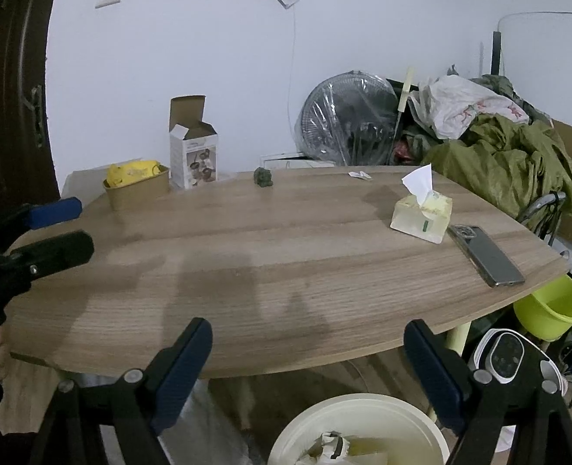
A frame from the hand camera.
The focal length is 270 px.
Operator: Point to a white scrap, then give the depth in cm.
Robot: (360, 175), 68.8 cm
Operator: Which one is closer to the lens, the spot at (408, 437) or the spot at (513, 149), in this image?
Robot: The spot at (408, 437)
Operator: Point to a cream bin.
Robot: (359, 456)
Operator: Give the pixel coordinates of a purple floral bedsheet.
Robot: Purple floral bedsheet not visible
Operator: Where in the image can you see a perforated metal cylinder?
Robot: Not in the image
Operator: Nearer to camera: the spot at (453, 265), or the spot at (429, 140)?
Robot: The spot at (453, 265)
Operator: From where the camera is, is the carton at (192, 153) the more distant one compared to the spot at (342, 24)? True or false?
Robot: False
